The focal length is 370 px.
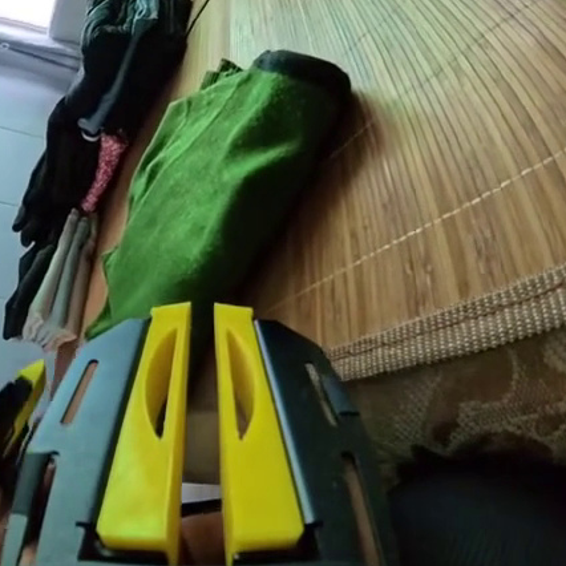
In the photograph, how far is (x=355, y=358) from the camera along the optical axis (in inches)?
6.03

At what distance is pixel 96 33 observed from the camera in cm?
59.8

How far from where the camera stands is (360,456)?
7.4cm

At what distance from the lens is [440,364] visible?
0.13m

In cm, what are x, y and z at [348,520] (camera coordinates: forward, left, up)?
(6.1, -1.4, -4.3)

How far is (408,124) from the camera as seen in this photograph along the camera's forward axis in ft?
0.54

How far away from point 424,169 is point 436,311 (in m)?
0.06

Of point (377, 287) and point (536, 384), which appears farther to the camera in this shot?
point (377, 287)

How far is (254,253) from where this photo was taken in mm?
219

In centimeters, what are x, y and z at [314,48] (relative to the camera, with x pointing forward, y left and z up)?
(25.7, -3.0, 17.7)

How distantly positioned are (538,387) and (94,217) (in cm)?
120.3

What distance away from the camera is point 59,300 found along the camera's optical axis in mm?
905

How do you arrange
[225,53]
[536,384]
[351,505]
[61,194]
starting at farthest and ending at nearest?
[61,194] → [225,53] → [536,384] → [351,505]

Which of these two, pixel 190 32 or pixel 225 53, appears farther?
pixel 190 32

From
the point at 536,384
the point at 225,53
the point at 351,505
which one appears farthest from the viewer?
the point at 225,53

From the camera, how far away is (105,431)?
68mm

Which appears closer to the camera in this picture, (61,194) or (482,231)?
(482,231)

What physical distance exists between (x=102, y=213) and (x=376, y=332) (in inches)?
43.17

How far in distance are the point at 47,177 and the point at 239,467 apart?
1.14 metres

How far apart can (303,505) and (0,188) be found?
2.42 metres

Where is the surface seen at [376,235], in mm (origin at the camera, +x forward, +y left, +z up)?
(165, -42, 21)

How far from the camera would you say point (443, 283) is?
0.13 meters

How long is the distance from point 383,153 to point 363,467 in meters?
0.15
